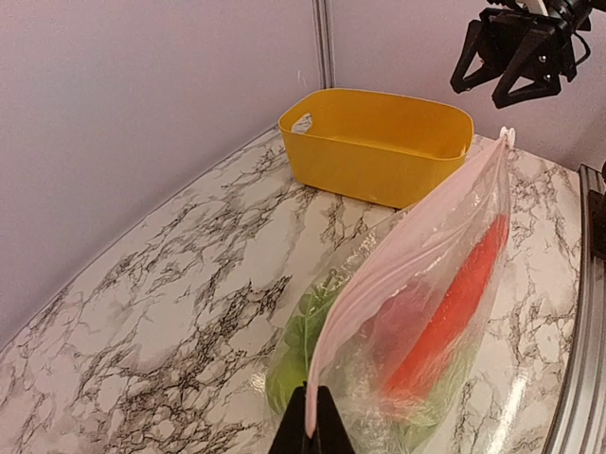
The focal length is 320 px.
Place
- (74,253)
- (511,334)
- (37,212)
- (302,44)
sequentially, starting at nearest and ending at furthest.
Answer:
1. (511,334)
2. (37,212)
3. (74,253)
4. (302,44)

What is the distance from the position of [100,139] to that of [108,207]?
128 millimetres

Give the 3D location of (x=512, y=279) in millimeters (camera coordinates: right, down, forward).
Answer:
(286, 65, 384)

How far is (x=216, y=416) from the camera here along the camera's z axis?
0.991ft

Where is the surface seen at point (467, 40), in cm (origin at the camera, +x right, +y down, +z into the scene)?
(15.3, -18.7, 24.4)

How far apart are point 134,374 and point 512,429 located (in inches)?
17.71

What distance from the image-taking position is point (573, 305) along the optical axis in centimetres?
33.6

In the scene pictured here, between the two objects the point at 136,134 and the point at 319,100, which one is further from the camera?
the point at 319,100

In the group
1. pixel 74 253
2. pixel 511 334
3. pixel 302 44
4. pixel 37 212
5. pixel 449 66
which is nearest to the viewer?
pixel 511 334

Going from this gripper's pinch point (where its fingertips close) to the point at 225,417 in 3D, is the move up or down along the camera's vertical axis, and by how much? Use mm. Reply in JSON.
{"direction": "down", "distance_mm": 148}

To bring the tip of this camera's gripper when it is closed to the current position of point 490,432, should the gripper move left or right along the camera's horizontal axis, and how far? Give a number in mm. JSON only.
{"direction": "right", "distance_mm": 189}

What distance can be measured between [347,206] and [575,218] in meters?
0.431

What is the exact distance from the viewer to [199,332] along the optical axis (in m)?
0.380

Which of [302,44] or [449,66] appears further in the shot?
[302,44]

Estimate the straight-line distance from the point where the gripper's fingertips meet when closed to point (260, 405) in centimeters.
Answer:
26.0

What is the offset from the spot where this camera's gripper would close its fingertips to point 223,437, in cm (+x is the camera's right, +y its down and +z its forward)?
(-9.1, 16.4, 19.2)

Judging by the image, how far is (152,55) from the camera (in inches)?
18.19

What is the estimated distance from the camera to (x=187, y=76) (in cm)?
53.6

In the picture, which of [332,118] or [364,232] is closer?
[364,232]

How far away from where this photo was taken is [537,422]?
247 millimetres

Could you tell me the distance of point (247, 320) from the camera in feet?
1.274

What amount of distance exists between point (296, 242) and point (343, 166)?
13.5 cm

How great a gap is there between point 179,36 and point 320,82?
47.4 cm

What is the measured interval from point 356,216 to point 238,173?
0.266m

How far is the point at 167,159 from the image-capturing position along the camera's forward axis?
0.578 m

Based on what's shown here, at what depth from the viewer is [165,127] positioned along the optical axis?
0.546m

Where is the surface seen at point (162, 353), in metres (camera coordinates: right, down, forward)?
(-0.188, 0.154, 0.361)
